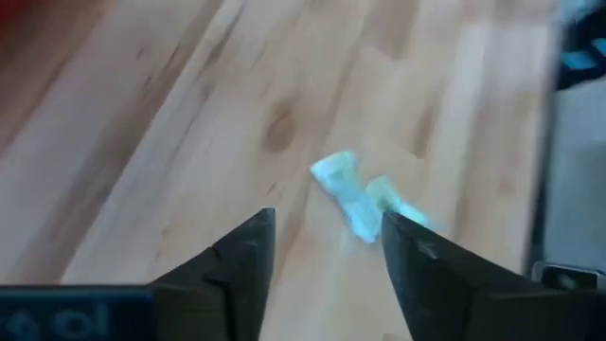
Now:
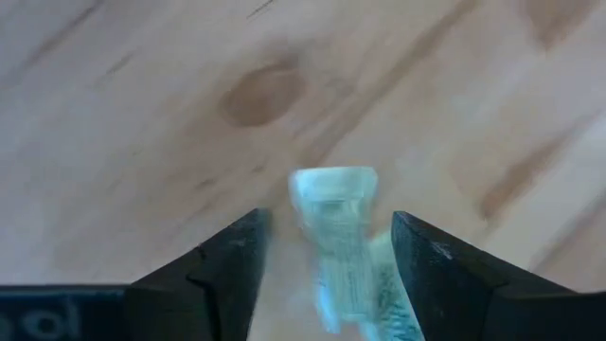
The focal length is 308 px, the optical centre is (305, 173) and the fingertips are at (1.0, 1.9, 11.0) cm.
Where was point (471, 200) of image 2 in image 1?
[407, 147]
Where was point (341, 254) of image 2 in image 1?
[356, 201]
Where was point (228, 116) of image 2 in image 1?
[268, 149]
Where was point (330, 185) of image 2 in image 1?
[332, 165]
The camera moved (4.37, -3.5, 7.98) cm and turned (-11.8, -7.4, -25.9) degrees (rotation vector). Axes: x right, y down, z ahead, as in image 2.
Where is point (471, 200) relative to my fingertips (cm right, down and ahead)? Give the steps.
Same point in image 1: (407, 147)
Lens distortion: small
Corrected for the turn = (407, 147) rotated by (11.8, 7.4, 25.9) degrees = (471, 141)
Parallax in y = 141 - 200 = -59 px
Pixels from centre = 141 - 173 = -32 px
Depth = (focal length × move down - pixels from centre × move ahead) / parallax = (308 × (-3.5) - (-32) × 7.98) / (-59) = (-1078 - (-255.36)) / (-59) = -822.64 / (-59) = 13.9 cm
Right of the camera = (x - centre x) × depth / focal length = (471 - 305) × 13.9 / 308 = 7.5 cm
Down from the camera = (y - centre y) × depth / focal length = (200 - 173) × 13.9 / 308 = 1.2 cm
From the fingertips = (right, down, depth) - fingertips = (7.5, 1.2, 13.9) - (1.0, 1.9, 11.0) = (6.5, -0.7, 2.9) cm
Would closing now pinch that exact spot? no
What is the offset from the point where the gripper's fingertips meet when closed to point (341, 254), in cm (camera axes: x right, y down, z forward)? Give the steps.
Same point in image 1: (356, 201)
Lens distortion: small
Corrected for the turn = (356, 201) rotated by (11.8, 7.4, 25.9) degrees = (393, 168)
Parallax in y = 168 - 254 = -86 px
Pixels from centre = 168 - 173 = -5 px
Depth = (focal length × move down - pixels from centre × move ahead) / parallax = (308 × (-3.5) - (-5) × 7.98) / (-86) = (-1078 - (-39.9)) / (-86) = -1038.1 / (-86) = 12.1 cm
Right of the camera = (x - centre x) × depth / focal length = (341 - 305) × 12.1 / 308 = 1.4 cm
Down from the camera = (y - centre y) × depth / focal length = (254 - 173) × 12.1 / 308 = 3.2 cm
From the fingertips = (right, down, depth) - fingertips = (1.4, 3.2, 12.1) - (1.0, 1.9, 11.0) = (0.4, 1.3, 1.1) cm
Would closing now pinch that exact spot? maybe
